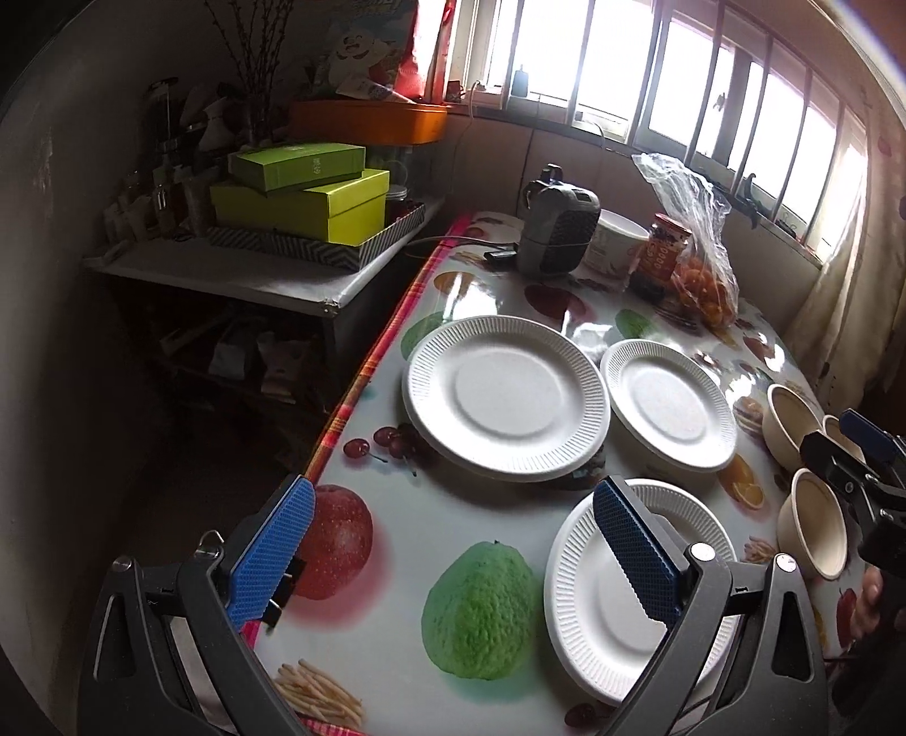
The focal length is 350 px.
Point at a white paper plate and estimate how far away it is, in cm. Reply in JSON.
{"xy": [504, 397], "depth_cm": 29.3}
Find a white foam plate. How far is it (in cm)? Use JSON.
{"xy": [665, 397], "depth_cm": 31.7}
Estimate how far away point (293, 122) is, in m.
0.47
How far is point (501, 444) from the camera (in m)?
0.26
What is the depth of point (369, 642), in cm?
15.4
